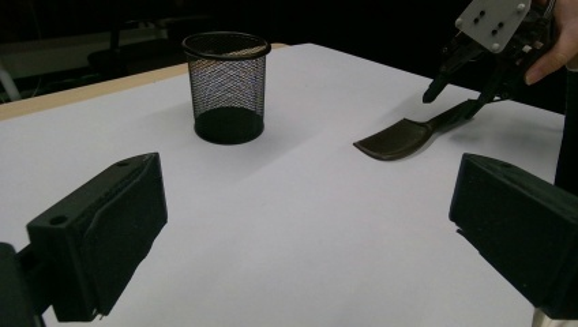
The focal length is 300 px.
<question>Estimate depth: the surface at <244, 244>. (Unit: inches)</question>
<answer>Roughly 8.9 inches from the viewpoint.</answer>
<question>I want the one farther from the camera, the surface at <94, 143> or the surface at <548, 141>.</question>
<answer>Probably the surface at <548, 141>.</answer>
<question>Find out if the surface at <435, 218> is farther than 24 inches from the camera
True or false?</question>
<answer>False.</answer>
